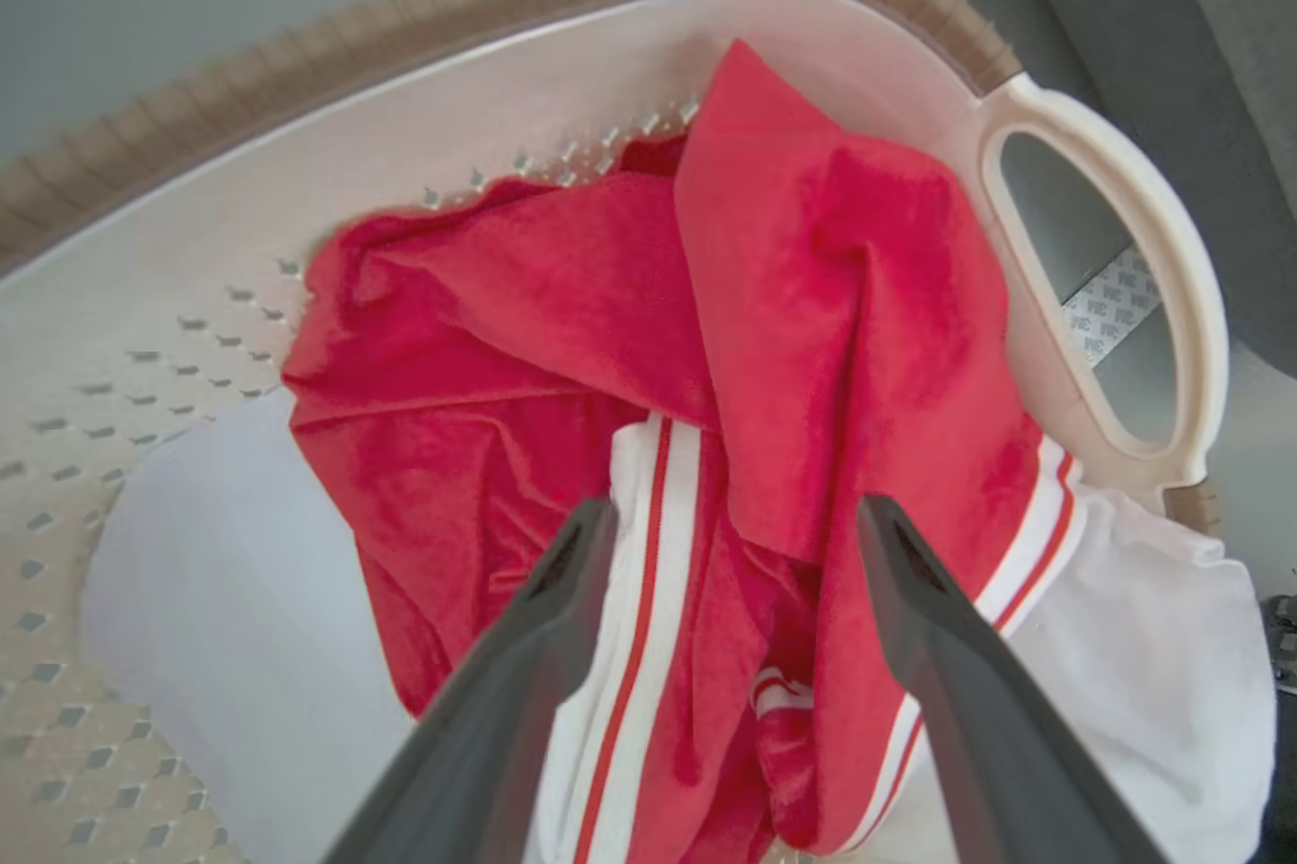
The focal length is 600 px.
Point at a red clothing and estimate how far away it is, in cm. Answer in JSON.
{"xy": [748, 291], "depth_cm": 12.2}
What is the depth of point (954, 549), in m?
0.136
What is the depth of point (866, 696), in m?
0.134
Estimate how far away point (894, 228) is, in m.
0.128
